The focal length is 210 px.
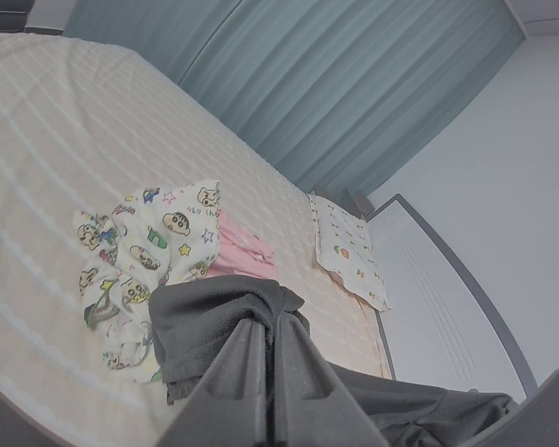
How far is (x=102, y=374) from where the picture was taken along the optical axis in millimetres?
193

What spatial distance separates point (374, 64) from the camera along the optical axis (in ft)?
3.791

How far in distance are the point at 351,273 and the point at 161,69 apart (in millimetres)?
1875

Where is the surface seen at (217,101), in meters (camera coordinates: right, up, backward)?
(-0.449, 0.897, -1.368)

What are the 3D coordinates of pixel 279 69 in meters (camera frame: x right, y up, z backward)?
(0.012, 1.053, -1.233)

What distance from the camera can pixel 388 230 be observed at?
1.181 meters

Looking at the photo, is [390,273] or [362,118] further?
[362,118]

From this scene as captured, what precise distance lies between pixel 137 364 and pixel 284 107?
5.087 feet

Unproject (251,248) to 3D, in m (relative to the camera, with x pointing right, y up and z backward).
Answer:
(-0.057, -0.054, -0.441)

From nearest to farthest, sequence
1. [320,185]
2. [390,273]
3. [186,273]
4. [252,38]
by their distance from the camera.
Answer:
[186,273]
[390,273]
[252,38]
[320,185]

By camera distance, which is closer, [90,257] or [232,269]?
[90,257]

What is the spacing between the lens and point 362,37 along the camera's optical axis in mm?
1065

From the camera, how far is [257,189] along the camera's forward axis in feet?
2.948

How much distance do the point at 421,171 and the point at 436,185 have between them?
225 mm

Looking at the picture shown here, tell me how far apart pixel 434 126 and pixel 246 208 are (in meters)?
1.614

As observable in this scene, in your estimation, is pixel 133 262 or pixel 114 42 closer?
pixel 133 262

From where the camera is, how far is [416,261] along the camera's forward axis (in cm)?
90.2

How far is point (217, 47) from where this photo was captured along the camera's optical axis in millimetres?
1159

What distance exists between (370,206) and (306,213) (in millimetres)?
644

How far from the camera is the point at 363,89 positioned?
1260mm

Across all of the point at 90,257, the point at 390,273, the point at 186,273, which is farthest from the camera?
the point at 390,273

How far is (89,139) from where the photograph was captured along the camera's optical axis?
382 millimetres

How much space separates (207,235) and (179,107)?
2.748 ft
